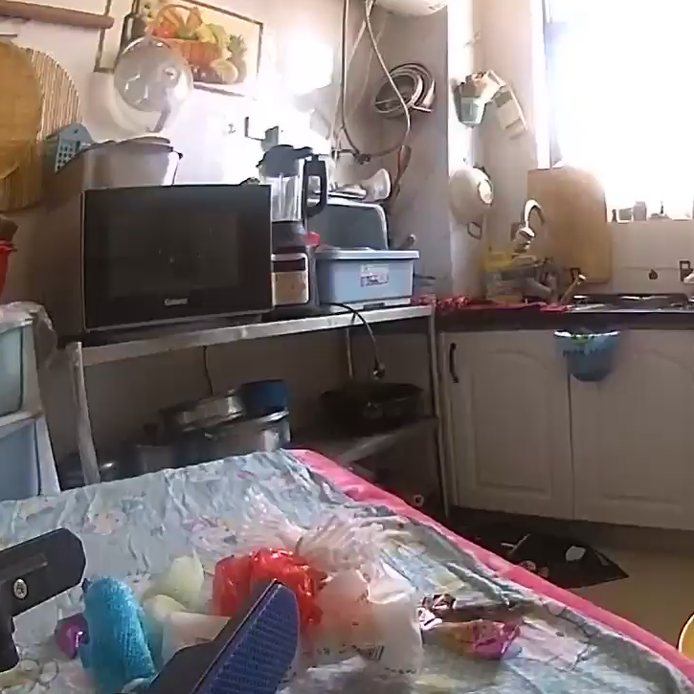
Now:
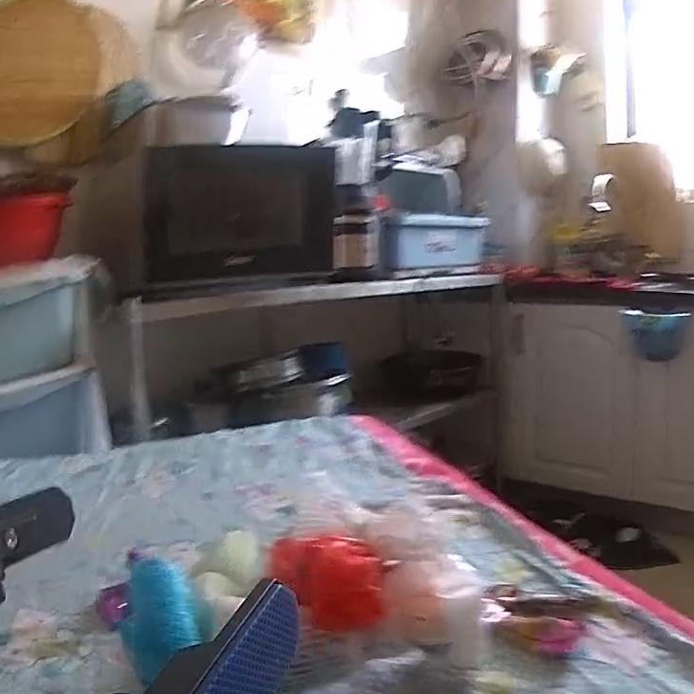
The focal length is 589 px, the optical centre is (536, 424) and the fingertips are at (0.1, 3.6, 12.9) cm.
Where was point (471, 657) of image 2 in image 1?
[407, 660]
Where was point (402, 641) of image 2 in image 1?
[340, 647]
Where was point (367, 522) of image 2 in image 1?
[301, 537]
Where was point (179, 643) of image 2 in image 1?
[133, 656]
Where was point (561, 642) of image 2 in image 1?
[493, 643]
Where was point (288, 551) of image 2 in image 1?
[230, 569]
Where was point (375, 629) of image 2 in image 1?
[312, 635]
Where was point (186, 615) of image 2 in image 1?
[140, 636]
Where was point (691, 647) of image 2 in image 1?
[621, 641]
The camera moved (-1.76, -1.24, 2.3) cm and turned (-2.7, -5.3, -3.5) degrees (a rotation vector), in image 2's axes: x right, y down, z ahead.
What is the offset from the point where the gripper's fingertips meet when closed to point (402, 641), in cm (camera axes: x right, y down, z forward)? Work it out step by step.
Match in image 1: (340, 647)
Lens distortion: too large to triangulate
Estimated depth ≈ 30.1 cm
Right of the camera ≈ -7.4 cm
Down from the camera ≈ 11.9 cm
From the fingertips = (right, down, depth) - fingertips = (-7.4, 11.9, 30.1) - (0.1, 3.6, 12.9) = (-7.5, 8.3, 17.2) cm
Between the fingers? no
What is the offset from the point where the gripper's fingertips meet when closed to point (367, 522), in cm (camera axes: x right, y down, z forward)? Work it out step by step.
Match in image 1: (301, 537)
Lens distortion: too large to triangulate
Estimated depth ≈ 33.9 cm
Right of the camera ≈ -10.2 cm
Down from the camera ≈ 5.8 cm
From the fingertips = (right, down, depth) - fingertips = (-10.2, 5.8, 33.9) - (0.1, 3.6, 12.9) = (-10.3, 2.2, 21.0) cm
Between the fingers? no
